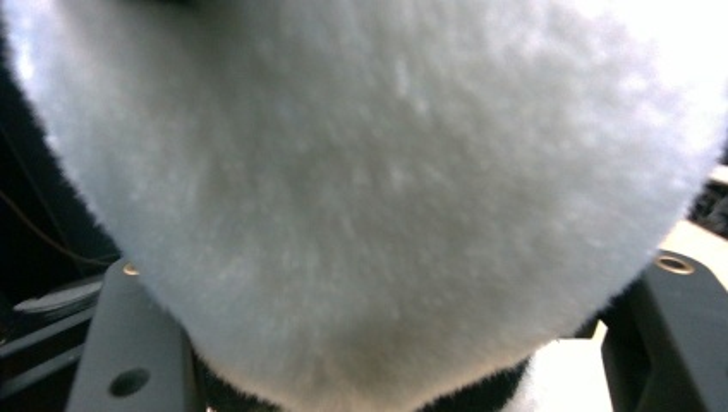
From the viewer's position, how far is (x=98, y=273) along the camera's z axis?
4.700 ft

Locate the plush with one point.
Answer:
(378, 198)
